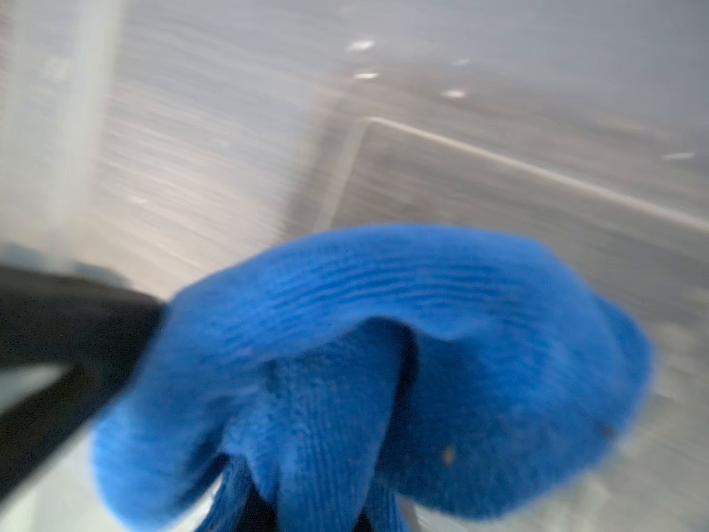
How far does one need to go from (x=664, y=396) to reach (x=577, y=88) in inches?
3.05

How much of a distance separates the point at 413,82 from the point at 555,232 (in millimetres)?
55

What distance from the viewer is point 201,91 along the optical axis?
9.9 cm

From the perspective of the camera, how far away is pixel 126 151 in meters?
0.106

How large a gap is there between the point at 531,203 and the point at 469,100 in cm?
3.1

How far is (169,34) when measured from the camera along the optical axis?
98 mm

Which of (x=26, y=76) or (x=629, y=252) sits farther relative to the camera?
(x=26, y=76)

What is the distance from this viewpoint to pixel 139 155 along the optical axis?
10.5cm

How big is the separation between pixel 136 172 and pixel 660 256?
0.540 ft

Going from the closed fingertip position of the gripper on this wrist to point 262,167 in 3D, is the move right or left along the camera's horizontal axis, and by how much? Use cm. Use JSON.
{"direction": "left", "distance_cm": 2.0}

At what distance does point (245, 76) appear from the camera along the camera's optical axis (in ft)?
0.313

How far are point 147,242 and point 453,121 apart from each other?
115 millimetres

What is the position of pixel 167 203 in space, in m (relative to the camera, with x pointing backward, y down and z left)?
(-0.106, -0.022, 0.072)

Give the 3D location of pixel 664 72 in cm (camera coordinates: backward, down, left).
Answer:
(-8.0, -4.2, -7.1)

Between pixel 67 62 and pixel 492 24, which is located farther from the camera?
pixel 67 62

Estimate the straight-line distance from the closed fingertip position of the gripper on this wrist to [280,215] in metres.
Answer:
0.069

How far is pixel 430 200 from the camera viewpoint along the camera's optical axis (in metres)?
0.092

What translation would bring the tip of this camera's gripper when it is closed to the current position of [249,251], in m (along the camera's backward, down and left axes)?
(-0.009, -0.056, 0.026)

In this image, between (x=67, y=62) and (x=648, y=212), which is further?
(x=67, y=62)

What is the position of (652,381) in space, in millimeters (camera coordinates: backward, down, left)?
(-87, 28, -75)

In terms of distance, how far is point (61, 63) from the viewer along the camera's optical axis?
0.107 m

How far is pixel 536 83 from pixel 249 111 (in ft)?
0.271

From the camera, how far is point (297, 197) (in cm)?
9.8

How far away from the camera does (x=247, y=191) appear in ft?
0.329
